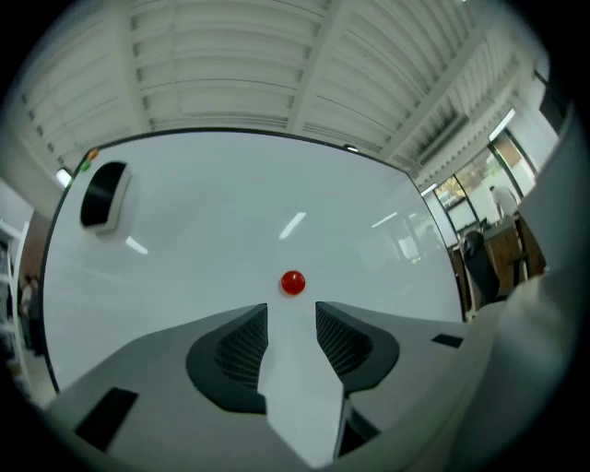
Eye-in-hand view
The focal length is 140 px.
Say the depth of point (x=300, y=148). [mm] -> 310 millimetres
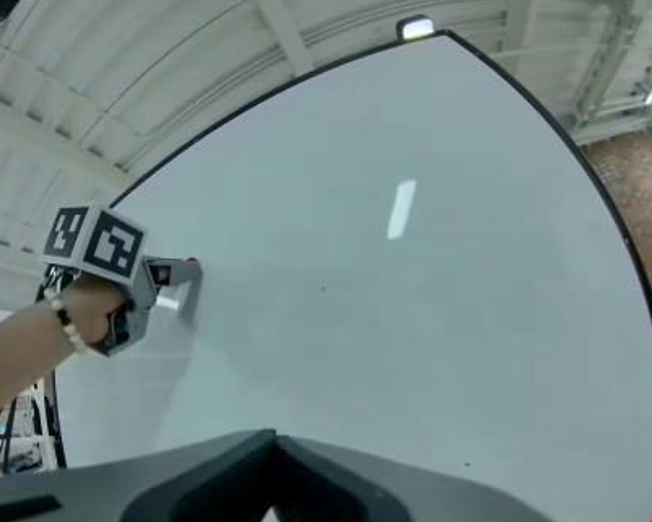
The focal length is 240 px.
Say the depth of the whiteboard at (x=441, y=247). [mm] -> 280 millimetres
